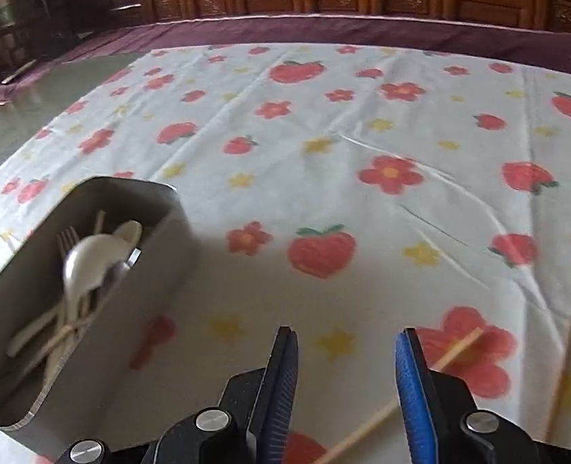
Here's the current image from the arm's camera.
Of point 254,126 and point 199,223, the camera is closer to point 199,223.
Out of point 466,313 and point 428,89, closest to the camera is point 466,313.
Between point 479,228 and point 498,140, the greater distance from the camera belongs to point 498,140.
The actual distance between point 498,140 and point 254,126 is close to 261 millimeters.
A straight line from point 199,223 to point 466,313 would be 223 millimeters long.
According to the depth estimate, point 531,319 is 231 millimeters from the camera.
